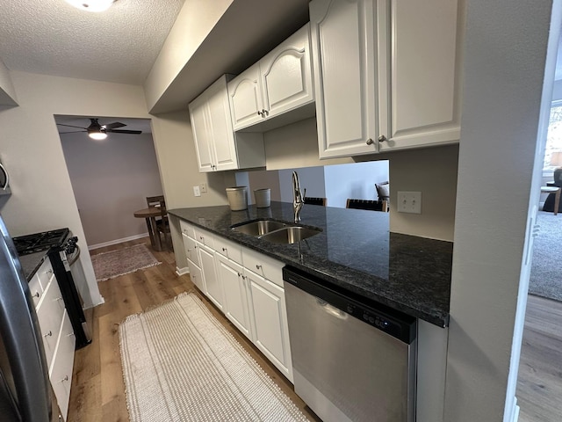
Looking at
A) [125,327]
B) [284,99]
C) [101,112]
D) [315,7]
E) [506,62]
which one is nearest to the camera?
[506,62]

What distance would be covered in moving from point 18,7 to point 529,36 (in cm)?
247

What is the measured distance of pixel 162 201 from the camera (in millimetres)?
4762

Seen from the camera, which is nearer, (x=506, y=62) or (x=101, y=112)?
(x=506, y=62)

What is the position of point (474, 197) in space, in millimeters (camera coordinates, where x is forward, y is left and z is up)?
(577, -481, 34)

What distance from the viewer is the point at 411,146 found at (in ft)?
3.08

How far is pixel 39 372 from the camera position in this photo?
1.81 ft

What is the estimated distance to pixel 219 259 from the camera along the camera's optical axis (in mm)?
1896

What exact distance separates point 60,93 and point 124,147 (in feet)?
9.96

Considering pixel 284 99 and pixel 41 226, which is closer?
pixel 284 99

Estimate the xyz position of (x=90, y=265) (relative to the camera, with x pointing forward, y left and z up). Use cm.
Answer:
(270, 222, -64)

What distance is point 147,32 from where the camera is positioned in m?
1.81

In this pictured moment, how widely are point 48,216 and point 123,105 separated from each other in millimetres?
1453

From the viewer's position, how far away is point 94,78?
98.8 inches

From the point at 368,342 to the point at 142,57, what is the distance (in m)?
2.84

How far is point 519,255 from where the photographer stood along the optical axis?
53cm

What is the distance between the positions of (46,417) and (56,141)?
281 cm

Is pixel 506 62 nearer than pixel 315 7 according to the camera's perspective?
Yes

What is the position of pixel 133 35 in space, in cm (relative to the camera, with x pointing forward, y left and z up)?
(183, 116, 138)

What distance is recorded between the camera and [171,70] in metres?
1.96

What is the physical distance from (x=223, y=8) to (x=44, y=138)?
2.40m

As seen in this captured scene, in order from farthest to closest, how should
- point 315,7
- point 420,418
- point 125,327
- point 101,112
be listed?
point 101,112, point 125,327, point 315,7, point 420,418

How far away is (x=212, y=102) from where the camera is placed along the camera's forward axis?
2211 millimetres
